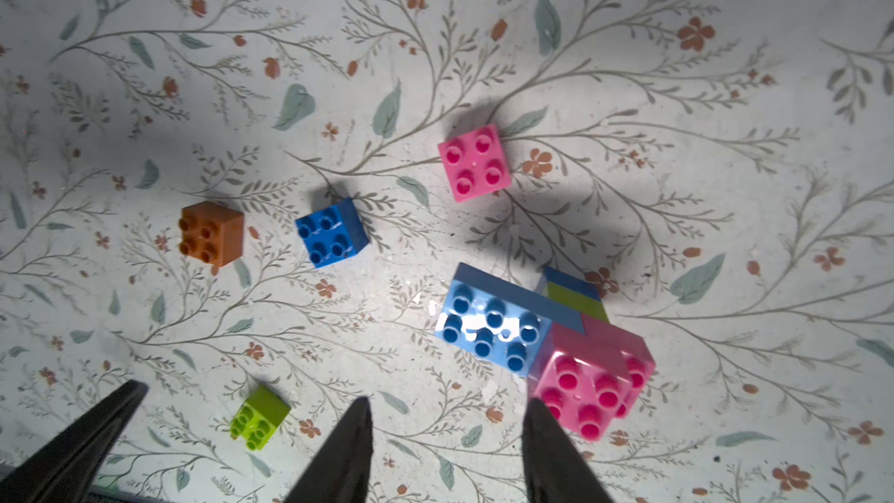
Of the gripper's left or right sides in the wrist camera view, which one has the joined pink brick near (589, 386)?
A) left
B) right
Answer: B) right
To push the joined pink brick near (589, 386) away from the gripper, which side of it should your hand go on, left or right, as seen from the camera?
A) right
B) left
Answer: B) left
